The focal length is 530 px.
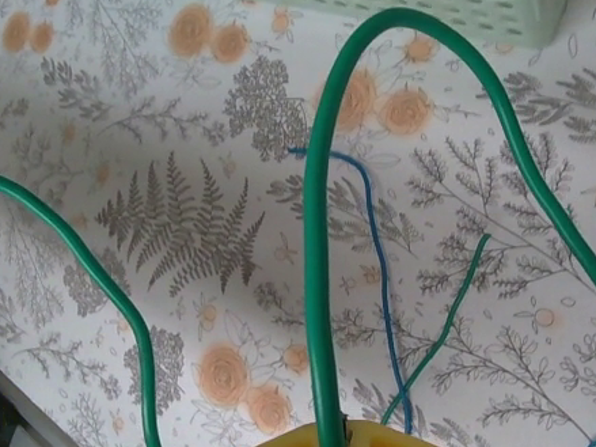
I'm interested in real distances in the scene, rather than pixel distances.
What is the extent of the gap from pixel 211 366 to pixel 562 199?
0.239 m

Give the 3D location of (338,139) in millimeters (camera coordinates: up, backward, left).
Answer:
(52, -330, -26)

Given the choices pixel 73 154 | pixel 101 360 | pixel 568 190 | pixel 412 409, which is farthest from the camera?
pixel 73 154

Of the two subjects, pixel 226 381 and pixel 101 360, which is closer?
pixel 226 381

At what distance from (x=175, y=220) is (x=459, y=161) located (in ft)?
0.669

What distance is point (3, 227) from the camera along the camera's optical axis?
48.7 centimetres

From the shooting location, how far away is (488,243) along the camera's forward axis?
0.276m

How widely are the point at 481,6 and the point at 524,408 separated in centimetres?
19.6

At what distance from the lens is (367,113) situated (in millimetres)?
323

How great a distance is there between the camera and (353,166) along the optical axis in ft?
1.058

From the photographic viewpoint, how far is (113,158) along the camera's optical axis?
42.8cm

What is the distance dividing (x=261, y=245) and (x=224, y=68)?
0.132 m

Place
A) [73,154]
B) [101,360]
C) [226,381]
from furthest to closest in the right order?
[73,154]
[101,360]
[226,381]

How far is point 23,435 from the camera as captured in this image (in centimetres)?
43.9

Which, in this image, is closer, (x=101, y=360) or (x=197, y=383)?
(x=197, y=383)

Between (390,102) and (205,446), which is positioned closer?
(390,102)

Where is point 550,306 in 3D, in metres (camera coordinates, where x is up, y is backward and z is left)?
(-0.041, -0.257, -0.127)

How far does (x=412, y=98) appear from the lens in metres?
0.310

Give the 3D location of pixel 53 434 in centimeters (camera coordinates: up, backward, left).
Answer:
(-16.6, -42.0, 19.2)

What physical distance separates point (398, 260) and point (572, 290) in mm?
92

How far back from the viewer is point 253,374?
13.29 inches

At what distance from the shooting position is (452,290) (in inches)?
11.12

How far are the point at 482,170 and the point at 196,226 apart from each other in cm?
19.8
